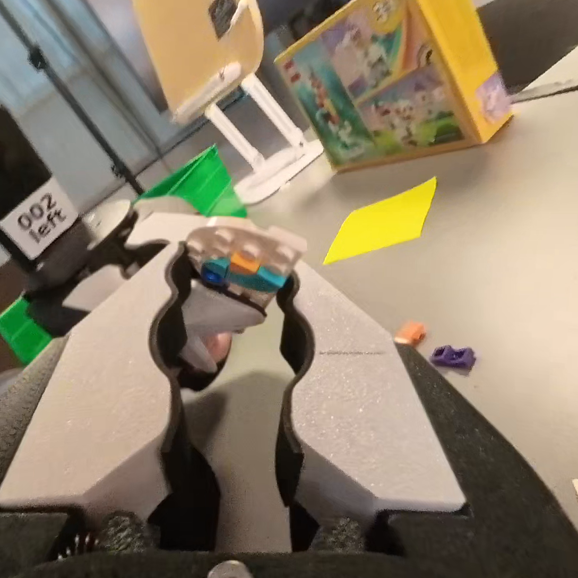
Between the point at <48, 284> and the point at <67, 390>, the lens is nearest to the point at <67, 390>.
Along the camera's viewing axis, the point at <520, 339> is 18.8 centimeters out.
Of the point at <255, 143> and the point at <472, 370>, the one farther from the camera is the point at <255, 143>.
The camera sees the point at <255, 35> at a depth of 51.0 centimeters.
